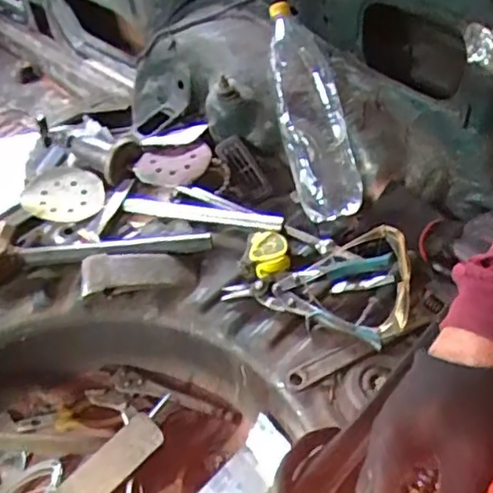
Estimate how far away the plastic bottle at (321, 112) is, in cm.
92.2
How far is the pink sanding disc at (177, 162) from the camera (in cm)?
97.8
